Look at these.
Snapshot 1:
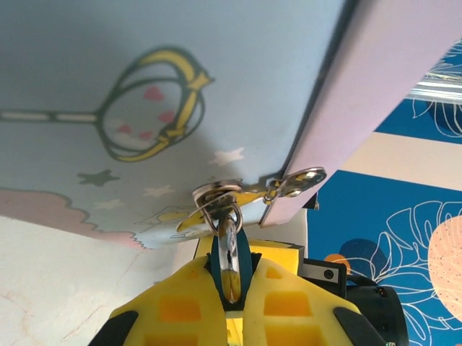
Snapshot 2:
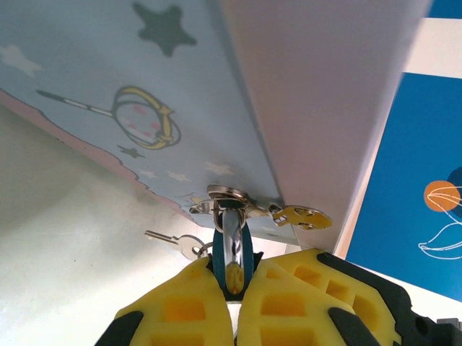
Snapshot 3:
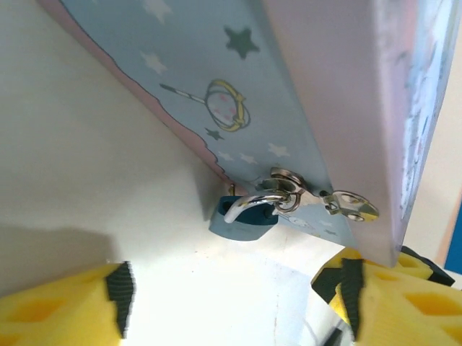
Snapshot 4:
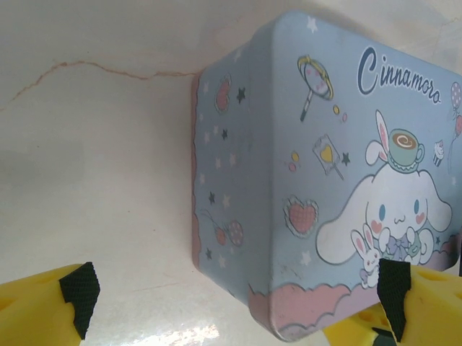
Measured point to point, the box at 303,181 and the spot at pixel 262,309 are 5 centimeters apart.
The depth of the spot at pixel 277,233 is 10 centimeters.
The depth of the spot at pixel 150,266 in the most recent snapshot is 16 centimeters.
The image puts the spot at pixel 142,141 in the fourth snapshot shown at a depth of 15 centimeters.
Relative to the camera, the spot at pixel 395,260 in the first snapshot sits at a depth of 63 centimeters.
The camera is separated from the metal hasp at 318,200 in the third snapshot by 10 centimeters.
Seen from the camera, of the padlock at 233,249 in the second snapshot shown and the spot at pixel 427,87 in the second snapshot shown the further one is the spot at pixel 427,87 in the second snapshot shown.
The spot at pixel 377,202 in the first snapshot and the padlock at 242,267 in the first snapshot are 68 centimeters apart.
